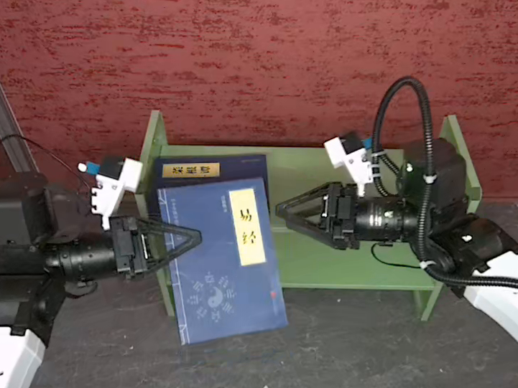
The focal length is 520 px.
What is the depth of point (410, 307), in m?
1.050
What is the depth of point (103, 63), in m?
0.997
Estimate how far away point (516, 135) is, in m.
1.129
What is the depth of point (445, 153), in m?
0.569
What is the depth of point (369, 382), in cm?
95.0
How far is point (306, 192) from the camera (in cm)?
64.5
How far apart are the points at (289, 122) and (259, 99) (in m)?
0.086
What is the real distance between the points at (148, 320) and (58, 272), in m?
0.501
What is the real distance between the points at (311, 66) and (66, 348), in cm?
71.4
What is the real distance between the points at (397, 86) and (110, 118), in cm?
69.1
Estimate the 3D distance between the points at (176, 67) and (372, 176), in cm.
51.6
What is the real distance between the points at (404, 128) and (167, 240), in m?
0.686
